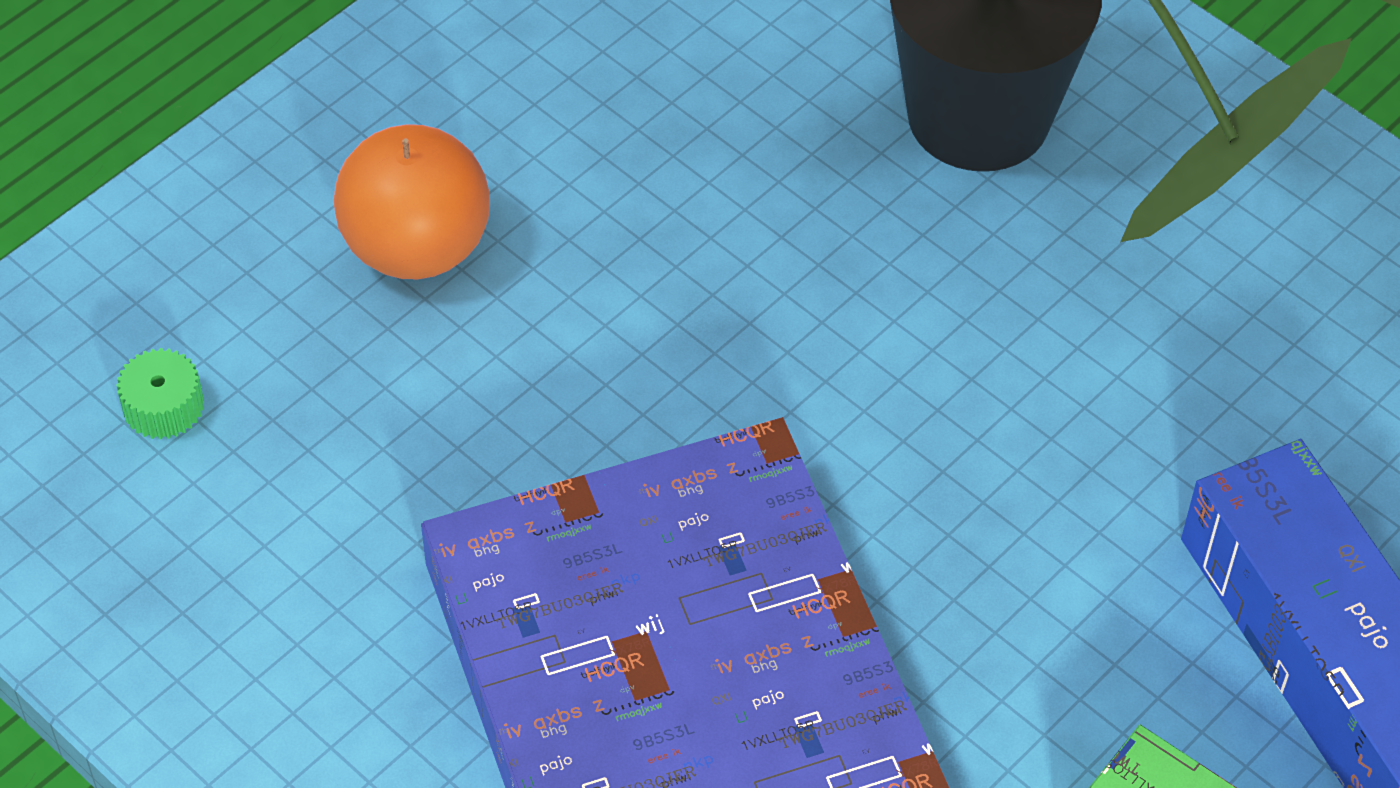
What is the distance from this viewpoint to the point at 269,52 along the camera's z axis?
93.03 inches

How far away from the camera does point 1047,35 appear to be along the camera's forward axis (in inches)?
49.97

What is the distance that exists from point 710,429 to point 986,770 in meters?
0.189

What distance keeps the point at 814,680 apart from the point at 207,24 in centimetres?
136.2

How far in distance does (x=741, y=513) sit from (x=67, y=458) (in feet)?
0.918

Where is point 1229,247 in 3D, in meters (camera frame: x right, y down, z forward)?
(0.228, -0.063, 1.309)

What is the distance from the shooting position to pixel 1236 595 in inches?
46.88

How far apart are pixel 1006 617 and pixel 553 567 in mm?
181

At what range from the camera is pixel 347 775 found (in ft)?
3.805

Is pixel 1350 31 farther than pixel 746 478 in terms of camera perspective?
Yes

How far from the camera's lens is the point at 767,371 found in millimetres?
1269

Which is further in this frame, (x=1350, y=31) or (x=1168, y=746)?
(x=1350, y=31)

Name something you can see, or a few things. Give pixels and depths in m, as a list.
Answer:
- gear (160, 393): 1.238 m

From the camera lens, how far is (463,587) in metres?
1.171

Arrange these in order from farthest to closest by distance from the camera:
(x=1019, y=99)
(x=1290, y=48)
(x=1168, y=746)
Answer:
1. (x=1290, y=48)
2. (x=1019, y=99)
3. (x=1168, y=746)

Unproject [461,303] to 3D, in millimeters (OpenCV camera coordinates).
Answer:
(-101, -38, 1288)

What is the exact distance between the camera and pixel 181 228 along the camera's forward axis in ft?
4.295

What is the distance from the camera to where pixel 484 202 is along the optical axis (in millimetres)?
1271
